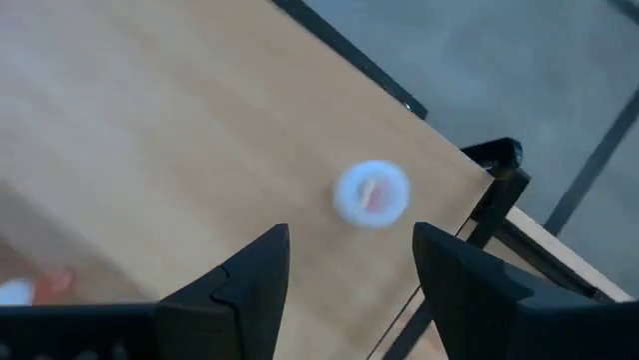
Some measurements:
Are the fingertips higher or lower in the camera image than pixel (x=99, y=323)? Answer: higher
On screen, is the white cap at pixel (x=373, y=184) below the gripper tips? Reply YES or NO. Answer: NO
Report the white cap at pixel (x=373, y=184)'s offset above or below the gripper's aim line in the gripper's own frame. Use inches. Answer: down 0.9in
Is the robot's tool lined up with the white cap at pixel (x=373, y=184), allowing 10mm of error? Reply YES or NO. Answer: NO
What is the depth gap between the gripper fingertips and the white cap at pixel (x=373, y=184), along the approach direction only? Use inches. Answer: 4.2in
